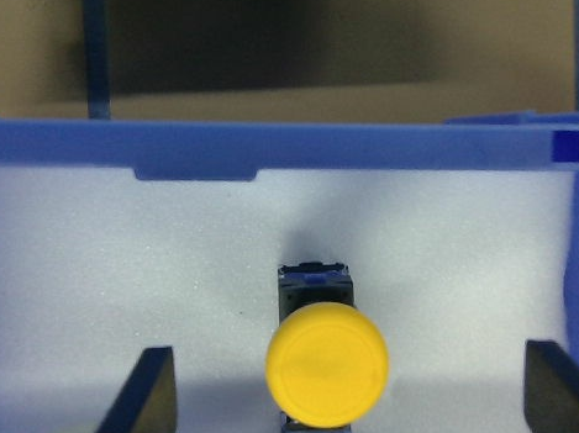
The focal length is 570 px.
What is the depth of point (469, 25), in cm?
27.8
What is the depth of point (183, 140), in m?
0.138
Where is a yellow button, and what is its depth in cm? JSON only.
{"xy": [327, 359], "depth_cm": 19.4}
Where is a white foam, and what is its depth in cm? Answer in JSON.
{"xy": [108, 265], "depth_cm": 25.5}
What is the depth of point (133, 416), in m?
0.113
